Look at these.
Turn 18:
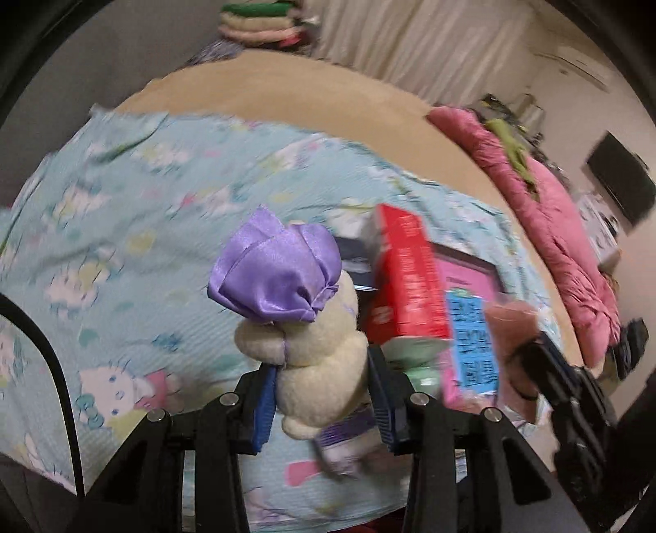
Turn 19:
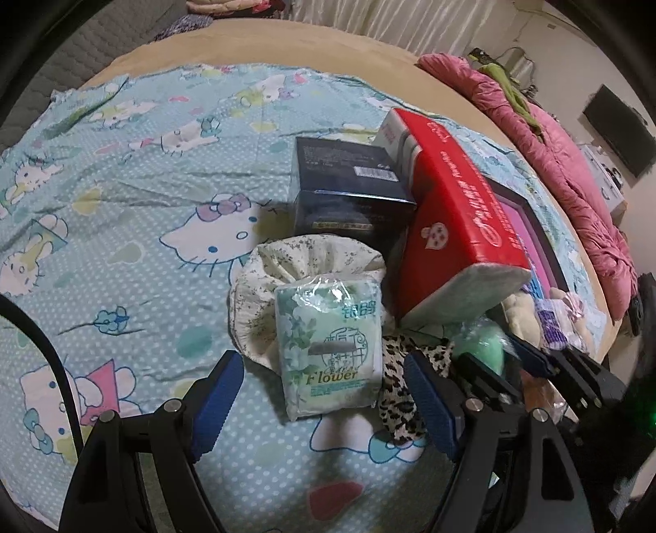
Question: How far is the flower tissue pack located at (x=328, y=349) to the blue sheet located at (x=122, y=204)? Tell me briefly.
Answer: ~8.2 inches

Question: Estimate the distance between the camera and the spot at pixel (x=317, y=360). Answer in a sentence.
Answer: The depth is 4.9 inches.

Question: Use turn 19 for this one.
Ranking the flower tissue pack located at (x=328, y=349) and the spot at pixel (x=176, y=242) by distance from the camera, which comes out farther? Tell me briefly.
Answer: Farther: the spot at pixel (x=176, y=242)

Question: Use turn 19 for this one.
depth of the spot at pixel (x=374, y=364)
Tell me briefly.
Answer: Maybe 5.1 inches.

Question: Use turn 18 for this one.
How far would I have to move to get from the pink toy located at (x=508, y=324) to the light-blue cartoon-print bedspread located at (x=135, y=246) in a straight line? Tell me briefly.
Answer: About 14.6 inches apart.

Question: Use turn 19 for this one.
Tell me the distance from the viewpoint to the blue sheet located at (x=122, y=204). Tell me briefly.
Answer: 6.2 inches.

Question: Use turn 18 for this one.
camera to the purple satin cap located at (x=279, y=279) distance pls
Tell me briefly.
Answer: Somewhere near 3.4 inches.

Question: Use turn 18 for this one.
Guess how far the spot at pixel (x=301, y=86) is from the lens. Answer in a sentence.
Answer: It's roughly 27.3 inches from the lens.

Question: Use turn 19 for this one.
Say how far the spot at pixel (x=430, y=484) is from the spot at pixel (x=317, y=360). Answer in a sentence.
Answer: The distance is about 5.2 inches.

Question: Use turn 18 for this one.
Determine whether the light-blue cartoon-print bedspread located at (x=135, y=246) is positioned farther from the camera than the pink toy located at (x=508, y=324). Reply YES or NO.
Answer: YES

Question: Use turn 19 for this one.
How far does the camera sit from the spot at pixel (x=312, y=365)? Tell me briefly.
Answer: Estimated at 4.9 inches.

